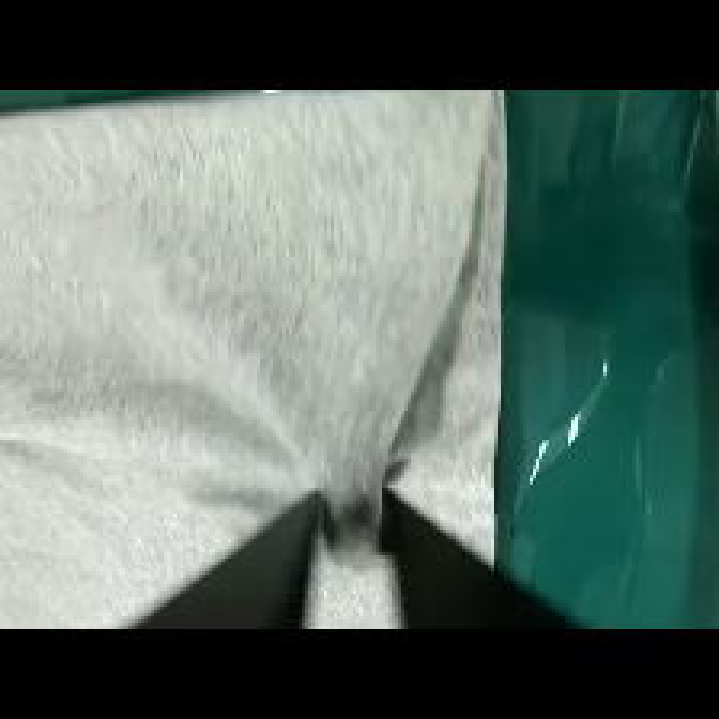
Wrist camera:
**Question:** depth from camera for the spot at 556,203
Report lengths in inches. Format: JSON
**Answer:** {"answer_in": 7.8}

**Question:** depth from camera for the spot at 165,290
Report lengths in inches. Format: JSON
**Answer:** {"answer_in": 8.4}

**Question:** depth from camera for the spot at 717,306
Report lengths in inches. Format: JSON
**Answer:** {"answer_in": 8.0}

